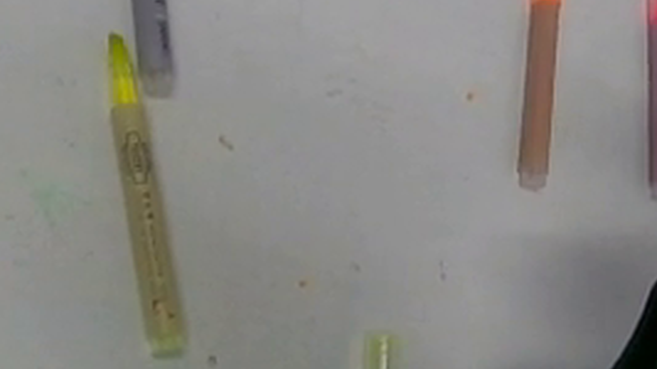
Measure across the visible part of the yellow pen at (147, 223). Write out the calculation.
Physical span ≈ 10.7 cm
Endpoints: (117, 34), (169, 355)
Span in pixels = √((169 − 117)² + (355 − 34)²) = 325 px
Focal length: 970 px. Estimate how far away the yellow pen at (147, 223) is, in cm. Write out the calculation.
Depth = focal length × physical span / span in pixels = 970 × 10.7 / 325 = 31.9 cm
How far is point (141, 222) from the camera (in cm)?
30.9
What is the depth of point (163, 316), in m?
0.31
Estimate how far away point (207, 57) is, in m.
0.34
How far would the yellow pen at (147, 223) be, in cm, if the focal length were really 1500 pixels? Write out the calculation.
Depth = focal length × physical span / span in pixels = 1500 × 10.7 / 325 = 49.4 cm
